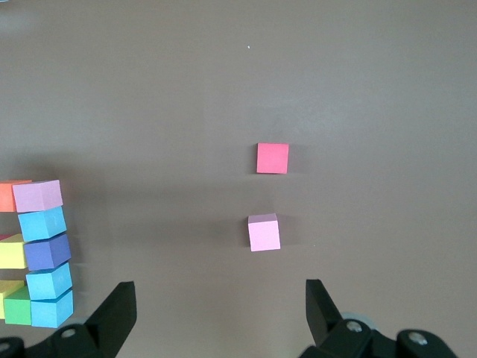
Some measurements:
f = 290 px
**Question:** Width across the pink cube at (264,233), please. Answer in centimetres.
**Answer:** 6

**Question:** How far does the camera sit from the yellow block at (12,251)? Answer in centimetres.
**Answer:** 63

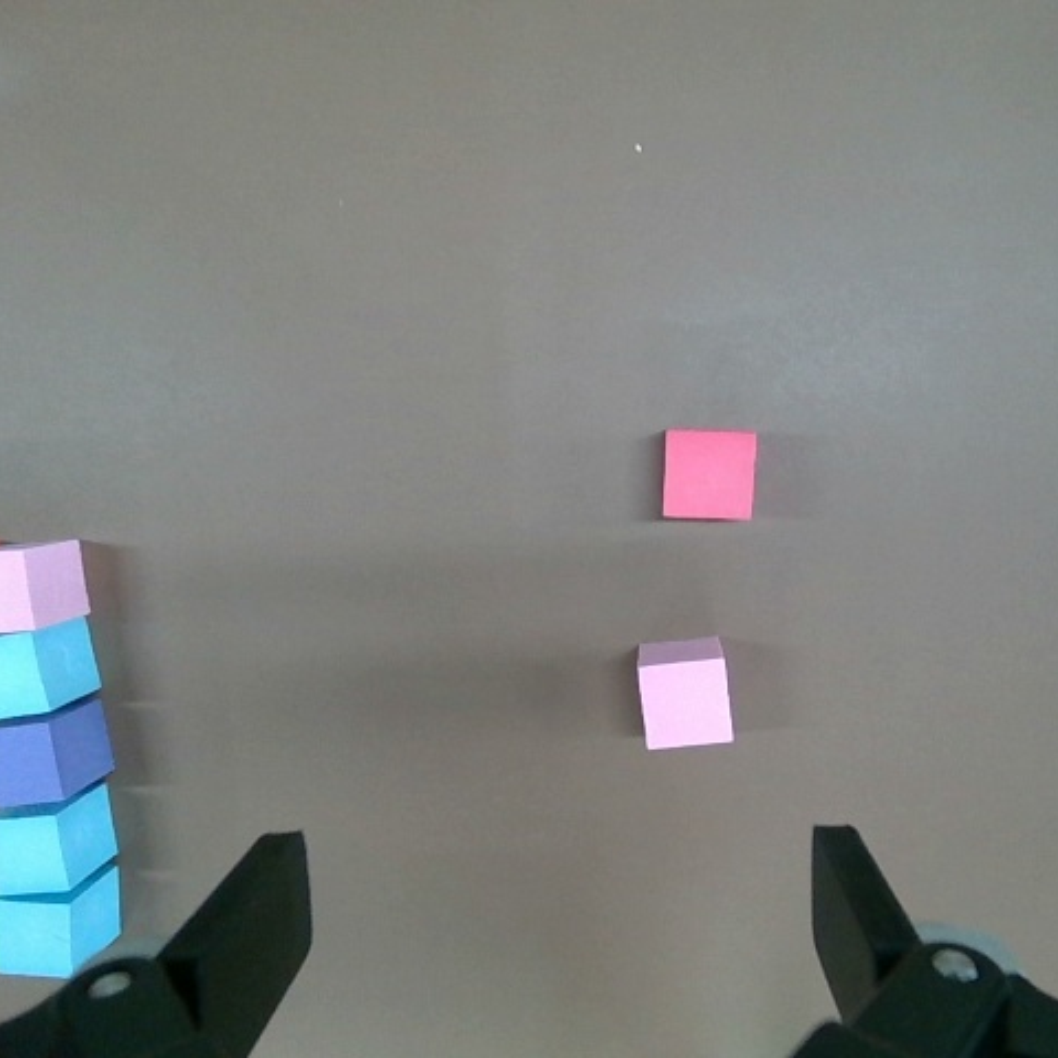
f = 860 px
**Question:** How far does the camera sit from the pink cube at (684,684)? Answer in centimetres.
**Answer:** 59

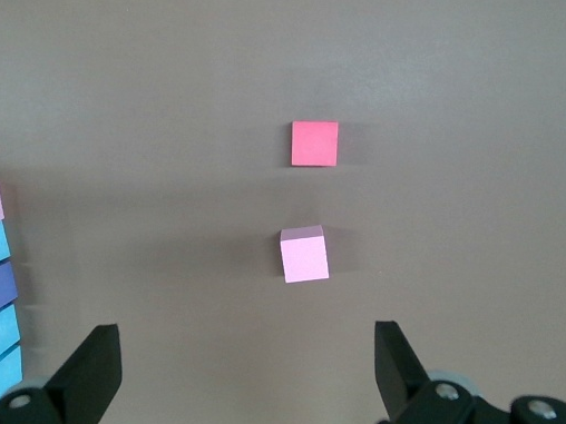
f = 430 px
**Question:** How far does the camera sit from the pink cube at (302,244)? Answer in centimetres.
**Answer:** 59

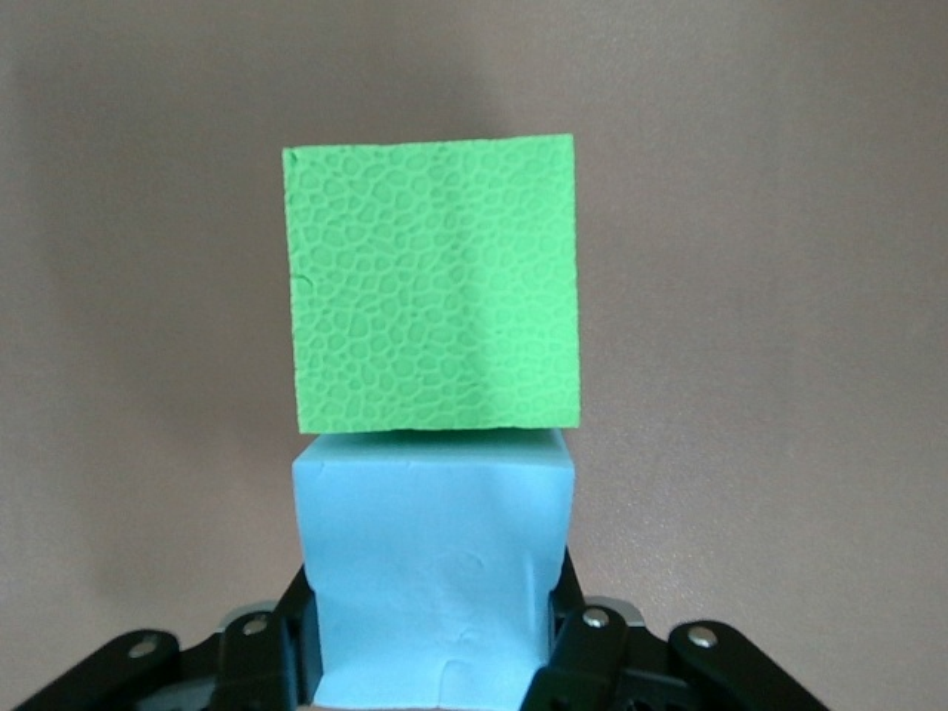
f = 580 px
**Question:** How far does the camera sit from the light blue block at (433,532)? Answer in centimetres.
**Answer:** 12

